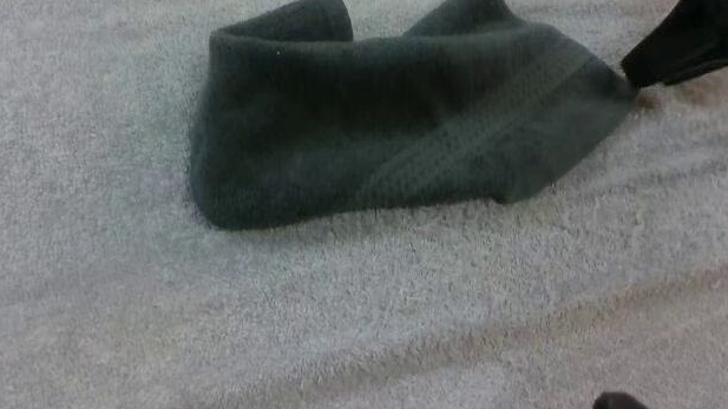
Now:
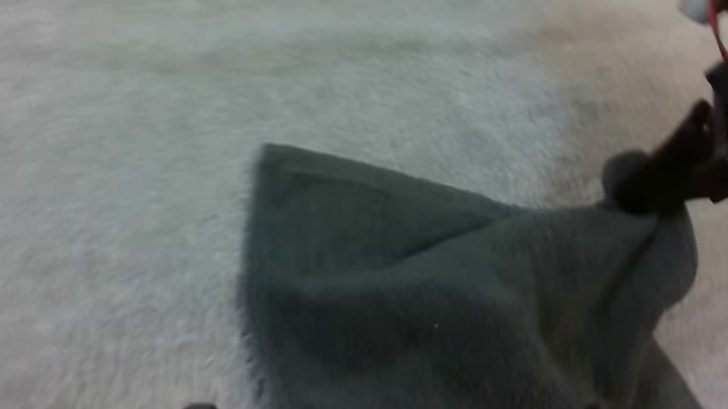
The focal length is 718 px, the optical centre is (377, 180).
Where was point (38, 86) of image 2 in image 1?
hidden
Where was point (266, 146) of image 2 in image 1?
hidden
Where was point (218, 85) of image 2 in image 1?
hidden
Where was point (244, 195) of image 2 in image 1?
hidden
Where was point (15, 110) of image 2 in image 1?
hidden
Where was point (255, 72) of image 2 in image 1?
hidden
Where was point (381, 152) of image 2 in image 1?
hidden
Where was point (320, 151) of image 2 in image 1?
hidden
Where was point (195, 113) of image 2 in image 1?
hidden
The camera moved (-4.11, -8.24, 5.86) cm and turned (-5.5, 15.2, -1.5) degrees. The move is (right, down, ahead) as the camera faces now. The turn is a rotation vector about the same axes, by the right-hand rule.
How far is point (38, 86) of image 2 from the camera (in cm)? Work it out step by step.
Match in image 1: hidden, so can't triangulate
Depth by eye ≈ 33.0 cm
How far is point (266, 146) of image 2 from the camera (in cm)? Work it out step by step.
Match in image 1: hidden, so can't triangulate
Depth by eye ≈ 36.5 cm
